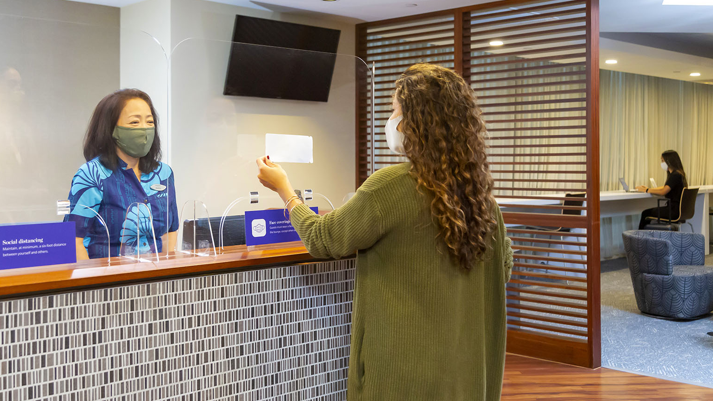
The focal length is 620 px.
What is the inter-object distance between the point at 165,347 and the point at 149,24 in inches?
132

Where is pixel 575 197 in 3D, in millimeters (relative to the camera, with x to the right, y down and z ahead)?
(1379, -19, 3907)

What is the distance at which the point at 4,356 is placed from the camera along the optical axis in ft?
4.40

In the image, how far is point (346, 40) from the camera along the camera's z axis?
5.16 m

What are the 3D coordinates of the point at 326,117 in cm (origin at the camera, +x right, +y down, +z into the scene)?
(-10, -28, 213)

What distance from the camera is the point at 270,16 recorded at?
479 cm

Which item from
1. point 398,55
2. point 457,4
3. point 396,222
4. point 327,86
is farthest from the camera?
point 398,55

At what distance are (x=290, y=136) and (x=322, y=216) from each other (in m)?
0.59

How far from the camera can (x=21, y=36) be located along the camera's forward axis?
1606 mm

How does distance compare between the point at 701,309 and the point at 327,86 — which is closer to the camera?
the point at 327,86

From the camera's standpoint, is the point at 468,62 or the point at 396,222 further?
the point at 468,62

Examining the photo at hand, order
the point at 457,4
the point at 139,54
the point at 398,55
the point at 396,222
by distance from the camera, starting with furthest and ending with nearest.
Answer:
1. the point at 398,55
2. the point at 457,4
3. the point at 139,54
4. the point at 396,222

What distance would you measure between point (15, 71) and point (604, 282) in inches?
241

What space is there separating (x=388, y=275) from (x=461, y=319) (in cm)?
22

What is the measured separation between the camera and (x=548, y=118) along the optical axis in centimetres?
397

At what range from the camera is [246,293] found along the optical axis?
1.72 metres

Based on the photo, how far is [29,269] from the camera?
1.52 metres

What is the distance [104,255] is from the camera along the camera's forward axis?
1.72 meters

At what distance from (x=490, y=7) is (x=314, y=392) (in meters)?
3.19

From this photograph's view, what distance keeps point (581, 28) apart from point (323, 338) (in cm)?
287

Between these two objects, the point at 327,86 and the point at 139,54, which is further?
the point at 327,86

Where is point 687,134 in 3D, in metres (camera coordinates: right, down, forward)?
(5.10, -1.02, 9.57)

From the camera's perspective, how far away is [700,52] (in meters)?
7.87
